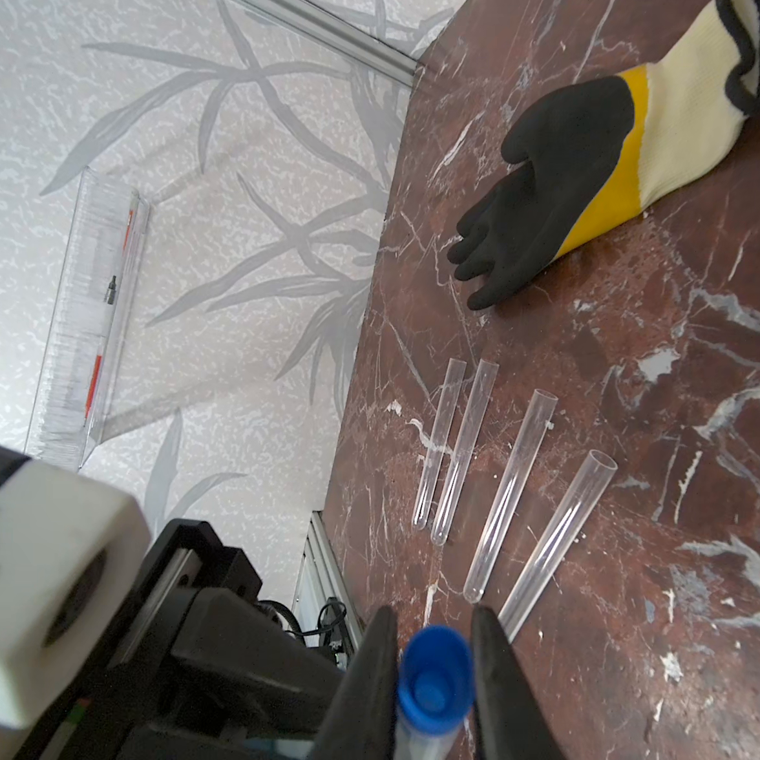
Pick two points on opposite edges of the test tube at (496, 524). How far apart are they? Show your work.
Real size ≈ 15.5 cm
Edges: (468, 600), (547, 392)
Size in the image = sqrt((547 - 468)^2 + (600 - 392)^2) = 222 px
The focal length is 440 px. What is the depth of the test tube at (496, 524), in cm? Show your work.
Distance from the camera = focal length * real size / size in the image = 440 * 15.5 / 222 = 30.7 cm
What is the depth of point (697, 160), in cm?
20.7
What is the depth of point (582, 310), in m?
0.267
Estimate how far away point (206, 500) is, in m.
0.719
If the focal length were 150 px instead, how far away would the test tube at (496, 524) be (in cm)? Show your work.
Distance from the camera = focal length * real size / size in the image = 150 * 15.5 / 222 = 10.5 cm
